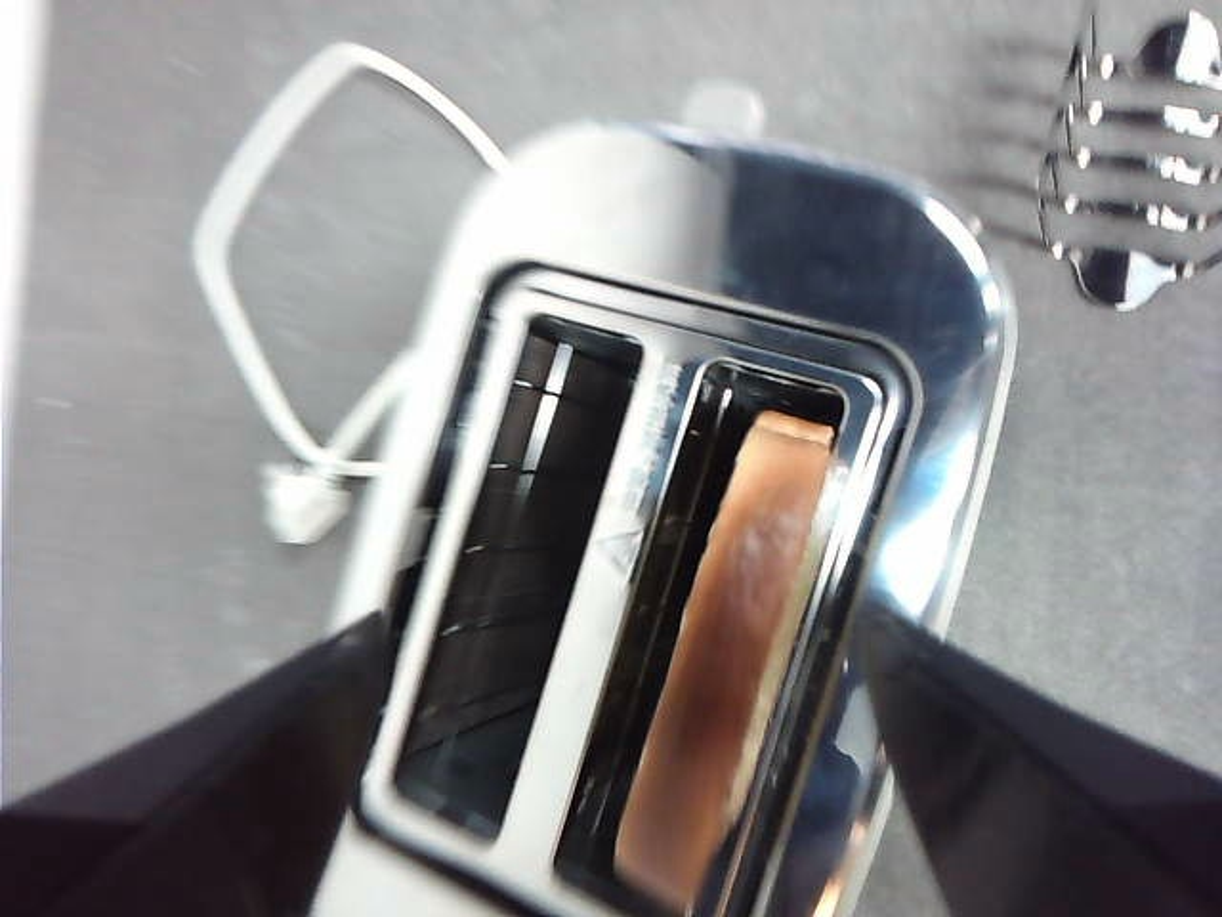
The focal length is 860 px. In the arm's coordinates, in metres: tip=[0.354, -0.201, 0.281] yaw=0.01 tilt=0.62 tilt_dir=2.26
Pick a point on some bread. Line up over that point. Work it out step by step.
Bread: at (749, 597)
Where the gripper would land: (763, 606)
Error right in the picture ≈ -0.003 m
Error up in the picture ≈ 0.002 m
Picture right, in the arm's axes = (cos(yaw), sin(yaw)) = (cos(0.01), sin(0.01)) = (1.000, 0.010)
Picture up, in the arm's axes = (-sin(yaw), cos(yaw)) = (-0.010, 1.000)
Move = error right · picture right + error up · picture up = -0.003 · (1.000, 0.010) + 0.002 · (-0.010, 1.000) = (-0.003, 0.002) m
New position = tip + move = (0.354, -0.201) + (-0.003, 0.002) = (0.351, -0.199) m
Distance to move = √((-0.003)² + 0.002²) = 0.004 m
Lined up to begin with (within 0.02 m)? 0.004 < 0.02, so yes
